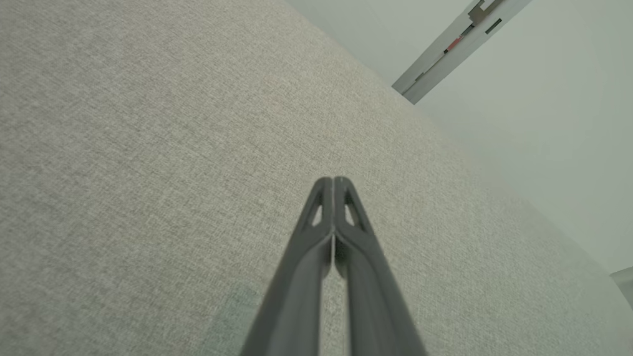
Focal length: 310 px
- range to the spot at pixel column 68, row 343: 0.112 meters
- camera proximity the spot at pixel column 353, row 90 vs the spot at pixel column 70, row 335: the spot at pixel column 70, row 335
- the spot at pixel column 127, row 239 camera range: 0.137 meters
